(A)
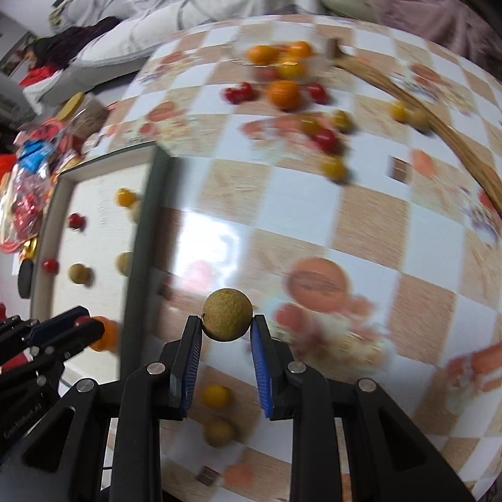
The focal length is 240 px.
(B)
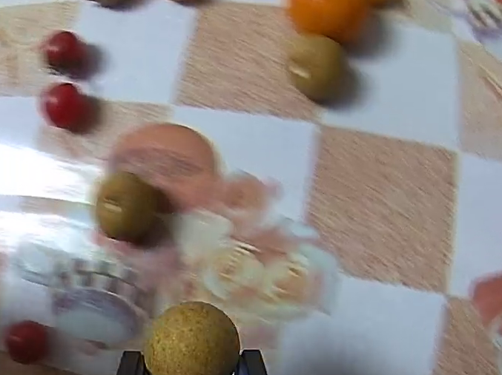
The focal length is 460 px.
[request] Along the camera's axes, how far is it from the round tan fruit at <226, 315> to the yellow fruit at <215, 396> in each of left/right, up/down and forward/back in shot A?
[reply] Left: 0.9 cm, then down: 8.5 cm, then forward: 6.1 cm
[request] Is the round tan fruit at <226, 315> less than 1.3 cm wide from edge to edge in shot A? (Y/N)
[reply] N
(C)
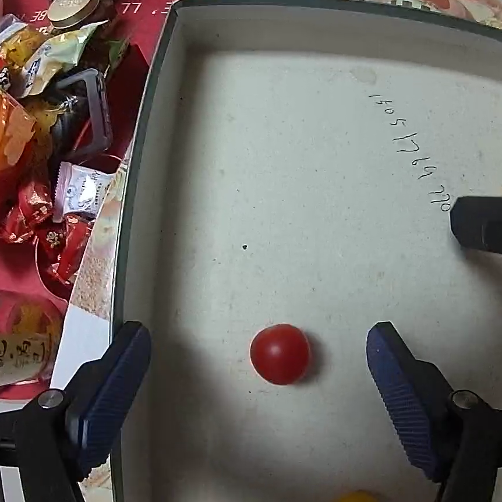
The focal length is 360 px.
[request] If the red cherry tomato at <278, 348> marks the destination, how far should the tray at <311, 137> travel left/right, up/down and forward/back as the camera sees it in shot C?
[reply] Left: 1.6 cm, then down: 7.9 cm, then back: 3.7 cm
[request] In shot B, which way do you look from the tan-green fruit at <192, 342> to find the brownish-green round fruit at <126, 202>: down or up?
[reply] Up
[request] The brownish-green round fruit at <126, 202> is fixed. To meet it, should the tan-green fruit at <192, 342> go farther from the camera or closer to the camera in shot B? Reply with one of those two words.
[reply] Farther
